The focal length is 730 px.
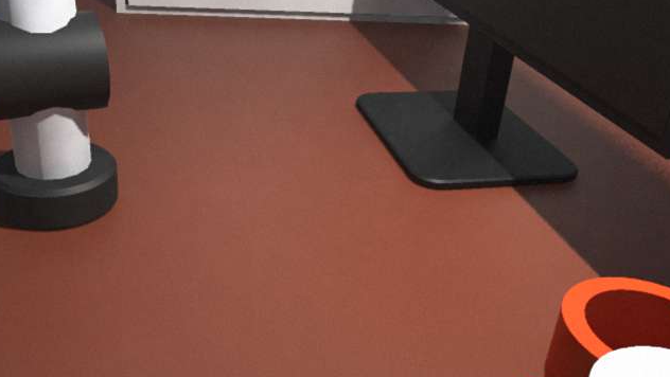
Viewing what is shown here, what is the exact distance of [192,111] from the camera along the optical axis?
2.543 feet

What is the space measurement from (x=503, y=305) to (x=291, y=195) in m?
0.207

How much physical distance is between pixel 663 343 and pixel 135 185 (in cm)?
42.1

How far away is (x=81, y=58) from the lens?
51.1 centimetres

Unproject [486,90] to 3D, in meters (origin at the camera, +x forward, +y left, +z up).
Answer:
(0.722, -0.148, 0.096)

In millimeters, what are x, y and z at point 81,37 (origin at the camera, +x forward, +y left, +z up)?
(513, 183, 109)

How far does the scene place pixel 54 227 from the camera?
546mm

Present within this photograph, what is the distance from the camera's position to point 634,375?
10.95 inches

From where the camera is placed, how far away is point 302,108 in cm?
80.9

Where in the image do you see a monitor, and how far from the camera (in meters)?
(567, 19), 0.566 meters

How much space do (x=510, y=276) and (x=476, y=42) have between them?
27.7 cm

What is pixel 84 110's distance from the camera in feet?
1.808

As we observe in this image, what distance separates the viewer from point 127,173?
64.1 centimetres

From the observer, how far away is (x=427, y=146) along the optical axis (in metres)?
0.723
